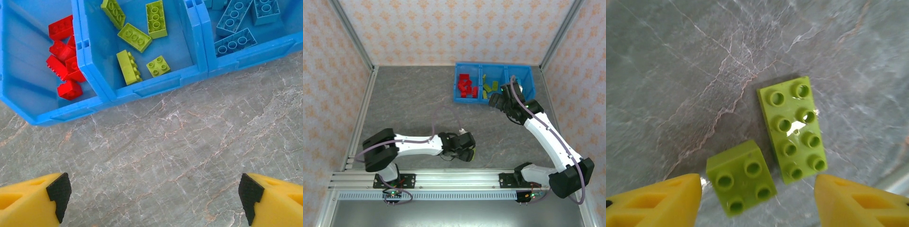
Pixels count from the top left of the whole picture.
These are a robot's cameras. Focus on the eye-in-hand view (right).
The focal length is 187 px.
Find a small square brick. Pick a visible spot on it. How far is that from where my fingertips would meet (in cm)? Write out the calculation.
Where the fingertips would meet: pixel (757, 182), depth ≈ 9.4 cm
Small square brick: pixel (741, 179), depth ≈ 9.9 cm
Forward = object depth - fingertip depth = 9.9 - 9.4 = 0.5 cm
Right of the fingertips ≈ -0.9 cm
Down from the fingertips ≈ 0.0 cm
Straight-line distance = √(forward² + right² + down²) = √(0.5² + (-0.9)² + 0.0²) = 1.0 cm
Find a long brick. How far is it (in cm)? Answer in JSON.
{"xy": [793, 128], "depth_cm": 11.3}
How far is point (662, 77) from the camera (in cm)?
10.4
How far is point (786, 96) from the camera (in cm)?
11.0
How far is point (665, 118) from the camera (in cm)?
10.8
